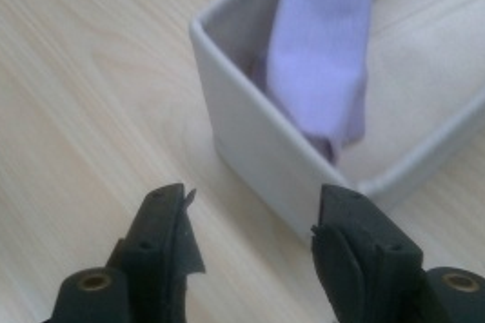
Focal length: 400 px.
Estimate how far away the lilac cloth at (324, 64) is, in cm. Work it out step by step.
Real size ≈ 3.8 cm
Edges: (268, 61), (364, 67)
Apparent size = √((364 − 268)² + (67 − 61)²) = 96 px
Depth = focal length × real size / apparent size = 400 × 3.8 / 96 = 15.8 cm
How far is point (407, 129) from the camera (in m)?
0.24
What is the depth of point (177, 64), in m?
0.27
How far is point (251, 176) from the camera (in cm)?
22.3
